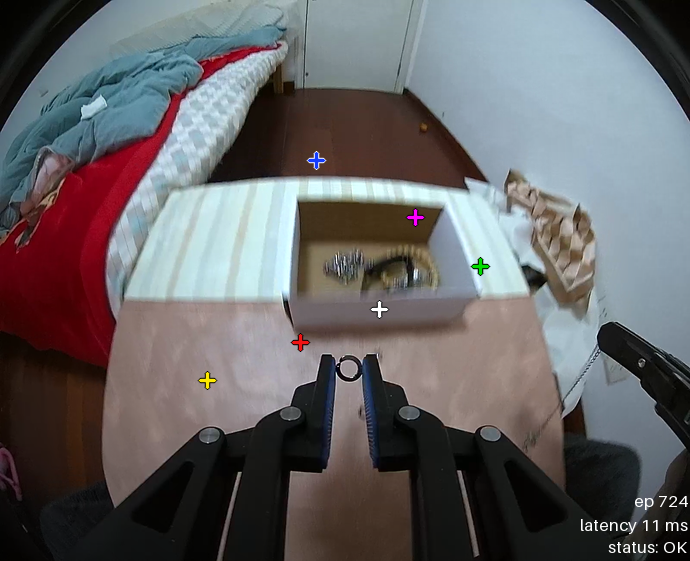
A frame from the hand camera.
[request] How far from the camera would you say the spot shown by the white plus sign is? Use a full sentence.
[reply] In camera coordinates, the spot shown by the white plus sign has a depth of 24.0 centimeters.
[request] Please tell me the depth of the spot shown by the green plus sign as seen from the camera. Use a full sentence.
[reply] The spot shown by the green plus sign lies at roughly 33.9 centimeters from the camera.
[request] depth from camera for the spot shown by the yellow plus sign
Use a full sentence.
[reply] The spot shown by the yellow plus sign appears at a camera distance of 23.2 centimeters.
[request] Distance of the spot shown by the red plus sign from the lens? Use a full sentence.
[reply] Measured from the camera, the spot shown by the red plus sign is 26.3 centimeters away.
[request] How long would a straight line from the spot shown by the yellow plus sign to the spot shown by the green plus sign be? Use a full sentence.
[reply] Taking depth into account, the spot shown by the yellow plus sign and the spot shown by the green plus sign are 36.9 centimeters apart.
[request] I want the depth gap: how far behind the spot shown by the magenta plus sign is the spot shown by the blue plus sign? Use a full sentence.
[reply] The extra depth of the spot shown by the blue plus sign over the spot shown by the magenta plus sign is 84.3 centimeters.
